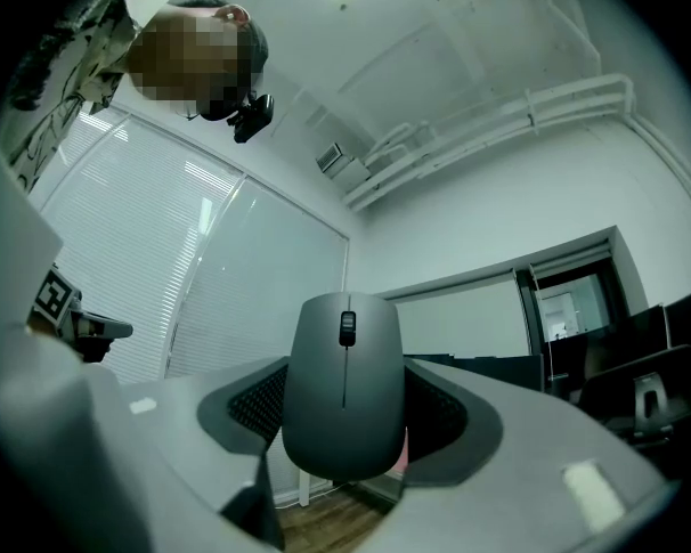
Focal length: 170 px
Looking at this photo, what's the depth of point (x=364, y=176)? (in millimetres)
1790 mm

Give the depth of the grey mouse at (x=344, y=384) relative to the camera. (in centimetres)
8.2 cm

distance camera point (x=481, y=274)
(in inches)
42.5 in

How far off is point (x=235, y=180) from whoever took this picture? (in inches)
42.5 in

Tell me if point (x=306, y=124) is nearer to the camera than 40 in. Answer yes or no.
No

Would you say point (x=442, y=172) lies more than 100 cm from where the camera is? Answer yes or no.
Yes

